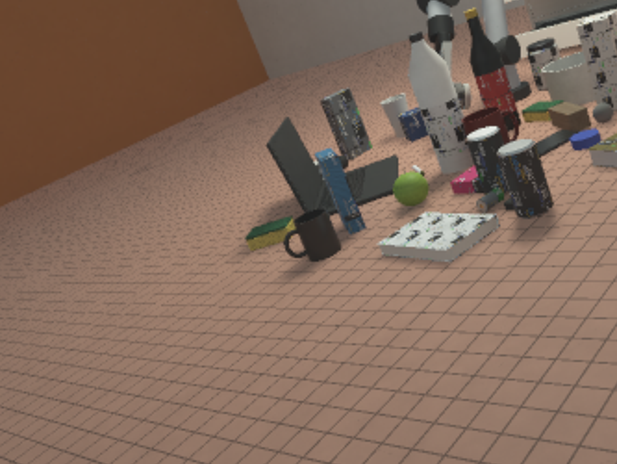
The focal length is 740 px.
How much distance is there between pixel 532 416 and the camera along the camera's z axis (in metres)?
0.735

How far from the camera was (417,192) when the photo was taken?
1491 millimetres

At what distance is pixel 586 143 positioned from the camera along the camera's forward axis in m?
1.428

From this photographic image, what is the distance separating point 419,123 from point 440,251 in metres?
0.932

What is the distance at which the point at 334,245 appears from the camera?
4.721ft

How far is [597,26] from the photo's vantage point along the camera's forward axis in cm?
153.4

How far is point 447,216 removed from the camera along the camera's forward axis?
4.332ft

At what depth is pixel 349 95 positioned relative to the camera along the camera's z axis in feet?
7.031

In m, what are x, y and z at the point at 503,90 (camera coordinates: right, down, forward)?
(0.470, -0.344, 1.754)

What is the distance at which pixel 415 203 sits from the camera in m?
1.506

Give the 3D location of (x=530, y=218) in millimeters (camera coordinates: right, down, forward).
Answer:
(373, -24, 1213)

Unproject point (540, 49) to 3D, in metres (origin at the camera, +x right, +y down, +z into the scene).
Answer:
(0.635, -0.503, 1.979)

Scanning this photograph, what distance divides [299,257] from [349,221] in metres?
0.136

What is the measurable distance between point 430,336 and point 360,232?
0.545 meters

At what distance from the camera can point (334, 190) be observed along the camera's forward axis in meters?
1.485
